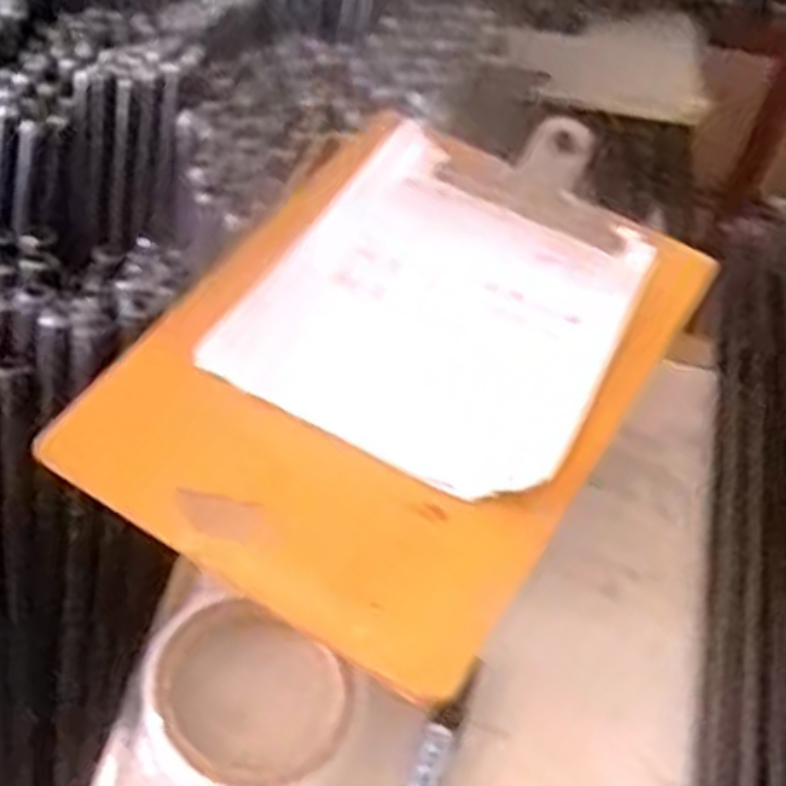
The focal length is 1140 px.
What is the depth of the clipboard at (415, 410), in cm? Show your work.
Opposite edges: (505, 161), (239, 595)
Actual size ~ 22.8 cm
Size in pixels = sqrt((505 - 239)**2 + (595 - 161)**2) = 509 px
Depth = focal length * actual size / size in pixels = 1140 * 22.8 / 509 = 51.1 cm
